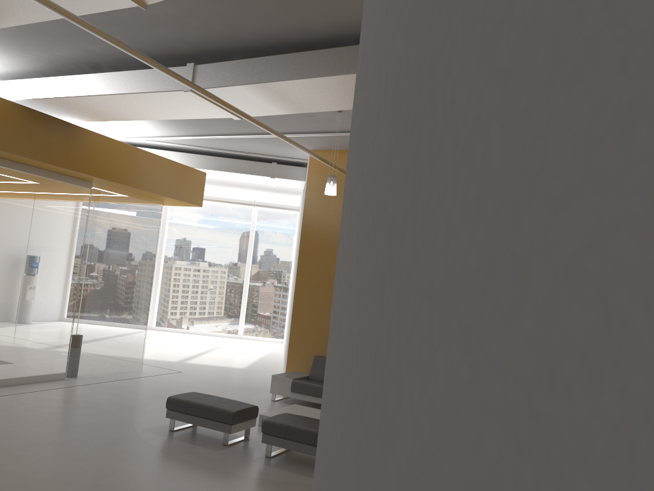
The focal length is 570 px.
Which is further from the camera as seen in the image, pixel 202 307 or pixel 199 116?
pixel 202 307

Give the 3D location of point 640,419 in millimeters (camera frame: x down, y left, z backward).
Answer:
(106, -192, -346)

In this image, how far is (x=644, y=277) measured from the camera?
0.36 meters

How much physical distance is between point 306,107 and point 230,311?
12.6 m

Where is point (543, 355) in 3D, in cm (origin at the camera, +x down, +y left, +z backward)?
(9, -18, -48)

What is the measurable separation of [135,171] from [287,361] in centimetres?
432

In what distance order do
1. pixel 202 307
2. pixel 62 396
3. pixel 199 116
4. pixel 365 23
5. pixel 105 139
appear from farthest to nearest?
pixel 202 307 → pixel 105 139 → pixel 62 396 → pixel 199 116 → pixel 365 23

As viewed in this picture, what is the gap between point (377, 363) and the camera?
4.08ft

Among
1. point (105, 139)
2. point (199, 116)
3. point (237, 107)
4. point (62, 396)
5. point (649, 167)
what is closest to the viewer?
point (649, 167)

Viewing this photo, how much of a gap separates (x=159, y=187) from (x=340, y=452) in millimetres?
9240

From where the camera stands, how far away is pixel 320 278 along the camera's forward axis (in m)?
10.4

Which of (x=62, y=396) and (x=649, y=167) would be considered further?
(x=62, y=396)

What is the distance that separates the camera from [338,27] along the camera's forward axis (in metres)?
5.59

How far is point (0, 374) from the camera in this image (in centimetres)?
828

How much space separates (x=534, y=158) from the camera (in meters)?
0.54

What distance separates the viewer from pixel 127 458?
578 centimetres

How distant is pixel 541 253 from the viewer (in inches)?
19.9

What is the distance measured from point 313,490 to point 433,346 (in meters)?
1.85

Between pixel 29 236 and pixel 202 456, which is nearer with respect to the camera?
pixel 202 456

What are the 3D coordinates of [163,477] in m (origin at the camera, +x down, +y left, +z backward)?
(2.20, 1.55, -5.38)

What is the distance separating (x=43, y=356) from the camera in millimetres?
8900

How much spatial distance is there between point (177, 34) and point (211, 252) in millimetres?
12736

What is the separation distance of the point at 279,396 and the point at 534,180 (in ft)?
31.7
